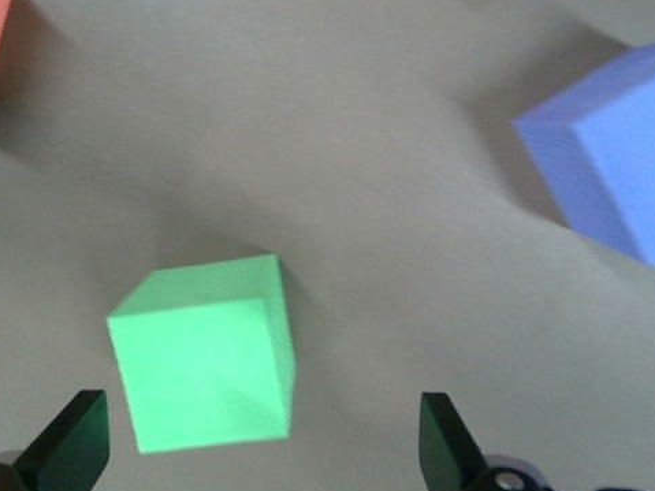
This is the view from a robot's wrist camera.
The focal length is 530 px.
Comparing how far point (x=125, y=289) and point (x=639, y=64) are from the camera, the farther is point (x=125, y=289).
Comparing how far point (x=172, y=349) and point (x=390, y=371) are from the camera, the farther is point (x=390, y=371).
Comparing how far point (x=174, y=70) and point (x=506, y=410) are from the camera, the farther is point (x=506, y=410).
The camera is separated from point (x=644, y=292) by 10 inches.
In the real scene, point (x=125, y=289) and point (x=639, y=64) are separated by 10 inches, point to point.
